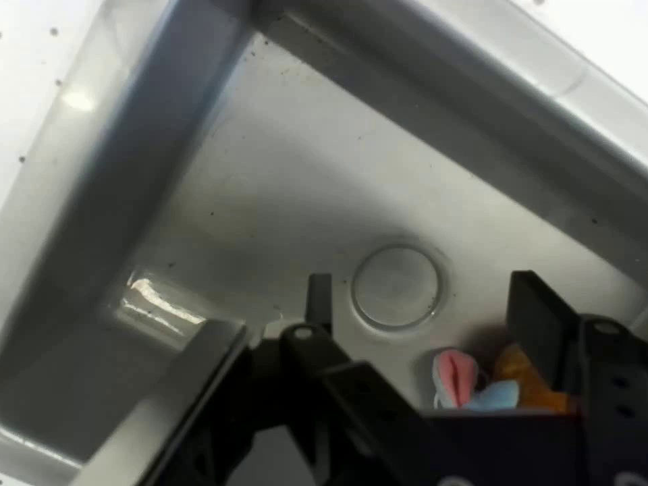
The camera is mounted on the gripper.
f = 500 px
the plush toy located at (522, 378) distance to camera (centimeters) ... 20.1
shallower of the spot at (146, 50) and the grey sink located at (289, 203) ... spot at (146, 50)
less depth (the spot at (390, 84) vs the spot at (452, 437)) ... spot at (452, 437)
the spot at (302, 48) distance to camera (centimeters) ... 19.0
